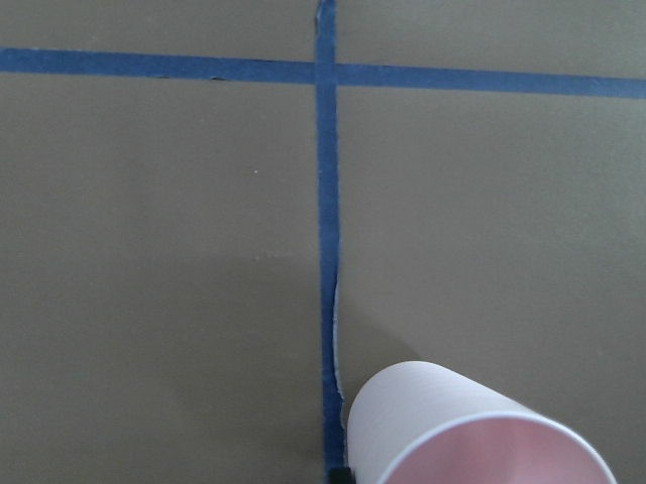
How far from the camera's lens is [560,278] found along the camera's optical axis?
239mm

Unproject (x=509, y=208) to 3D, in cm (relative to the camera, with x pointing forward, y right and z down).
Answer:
(23.3, 9.2, -1.8)

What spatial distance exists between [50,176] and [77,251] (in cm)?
3.2

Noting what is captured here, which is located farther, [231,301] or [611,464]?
[611,464]

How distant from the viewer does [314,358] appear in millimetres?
214

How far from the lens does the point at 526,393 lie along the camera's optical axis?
0.236m

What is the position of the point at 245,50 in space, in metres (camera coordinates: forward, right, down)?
(0.208, -0.034, -0.086)

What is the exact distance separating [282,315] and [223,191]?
0.061 metres

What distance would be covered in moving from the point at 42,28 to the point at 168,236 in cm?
9.9

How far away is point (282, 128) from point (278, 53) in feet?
0.110

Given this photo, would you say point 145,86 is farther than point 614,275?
No

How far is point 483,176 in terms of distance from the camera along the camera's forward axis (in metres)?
0.230

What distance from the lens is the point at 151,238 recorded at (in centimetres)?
20.1

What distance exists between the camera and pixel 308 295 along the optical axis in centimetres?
21.4

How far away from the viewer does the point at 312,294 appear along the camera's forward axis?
8.43 inches

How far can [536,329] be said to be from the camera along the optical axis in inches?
9.31

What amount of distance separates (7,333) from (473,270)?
20.7 cm

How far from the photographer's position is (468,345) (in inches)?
9.03

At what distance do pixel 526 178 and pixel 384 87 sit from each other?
0.085m

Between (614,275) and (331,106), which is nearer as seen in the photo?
(331,106)

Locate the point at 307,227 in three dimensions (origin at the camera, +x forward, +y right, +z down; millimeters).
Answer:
(214, -7, -8)
